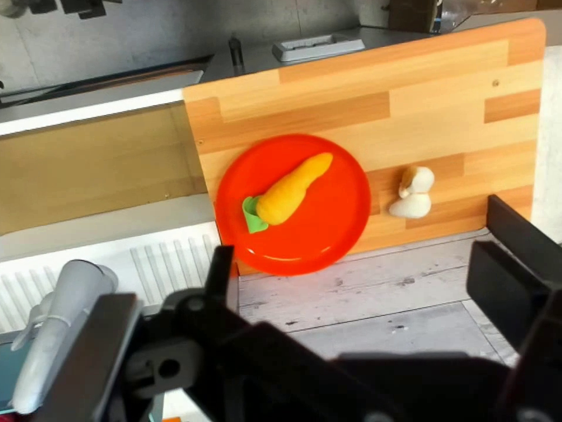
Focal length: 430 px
Operator: How wide is the plate located at (328,228), so I know how far to open the claw?
Robot: Looks like 19.5 cm.
Operator: Where along the depth axis is the bench located at (446,117), counting from the camera?
Robot: Somewhere near 51.8 cm.
Operator: If I drew a straight line from the sink located at (112,227) to the white toy located at (414,204), how long would it be?
Robot: Close to 40.3 cm.
